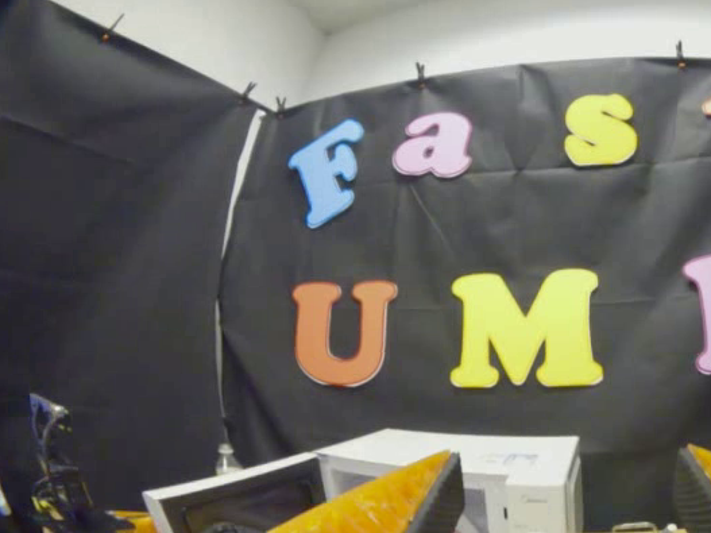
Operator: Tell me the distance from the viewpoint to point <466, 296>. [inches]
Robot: 39.0 in
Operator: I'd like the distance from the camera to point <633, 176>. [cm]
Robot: 85.5 cm
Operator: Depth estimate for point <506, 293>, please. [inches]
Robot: 37.2 in
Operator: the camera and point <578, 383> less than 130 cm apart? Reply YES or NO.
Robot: YES
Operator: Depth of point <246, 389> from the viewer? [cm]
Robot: 123.9 cm
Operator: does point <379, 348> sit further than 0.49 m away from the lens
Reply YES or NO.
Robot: YES
